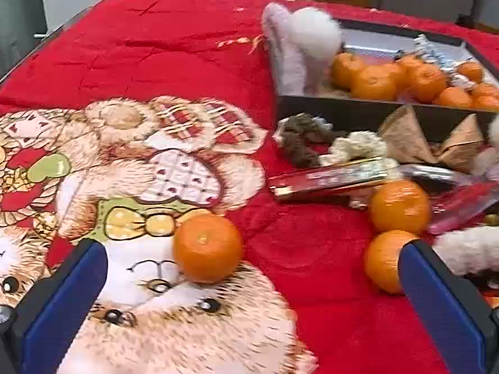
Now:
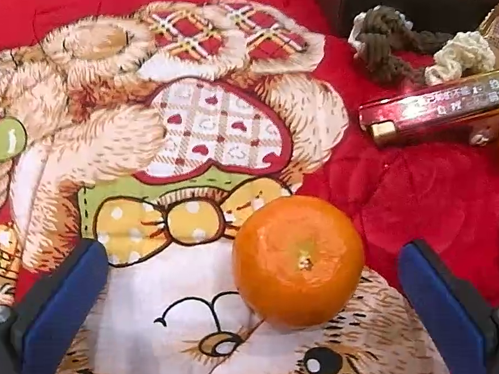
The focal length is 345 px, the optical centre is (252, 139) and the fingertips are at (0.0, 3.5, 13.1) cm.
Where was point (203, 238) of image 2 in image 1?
[163, 234]
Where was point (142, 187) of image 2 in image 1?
[135, 204]
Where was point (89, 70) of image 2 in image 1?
[115, 135]
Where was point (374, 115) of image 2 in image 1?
[279, 182]
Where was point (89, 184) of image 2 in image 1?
[106, 198]
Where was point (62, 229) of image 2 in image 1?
[86, 219]
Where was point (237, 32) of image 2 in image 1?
[210, 124]
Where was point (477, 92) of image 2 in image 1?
[352, 172]
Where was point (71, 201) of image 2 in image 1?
[94, 205]
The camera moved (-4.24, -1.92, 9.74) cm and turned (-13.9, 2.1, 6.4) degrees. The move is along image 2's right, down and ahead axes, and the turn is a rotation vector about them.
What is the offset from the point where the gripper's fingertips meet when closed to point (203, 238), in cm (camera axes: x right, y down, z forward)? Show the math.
Same point in image 1: (163, 234)
Lens distortion: too large to triangulate
Estimated depth ≈ 11.4 cm
Right of the camera ≈ -1.7 cm
Down from the camera ≈ 3.4 cm
Offset = (right, down, depth) - fingertips = (-1.7, 3.4, 11.4) - (0.0, 3.5, 13.1) = (-1.7, -0.1, -1.7) cm
Between the fingers? yes
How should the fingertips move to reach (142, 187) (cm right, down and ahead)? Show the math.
Same point in image 1: (135, 204)
Lens distortion: too large to triangulate
Estimated depth ≈ 12.6 cm
Right of the camera ≈ -4.2 cm
Down from the camera ≈ 1.9 cm
Offset = (right, down, depth) - fingertips = (-4.2, 1.9, 12.6) - (0.0, 3.5, 13.1) = (-4.2, -1.6, -0.5) cm
Between the fingers? maybe
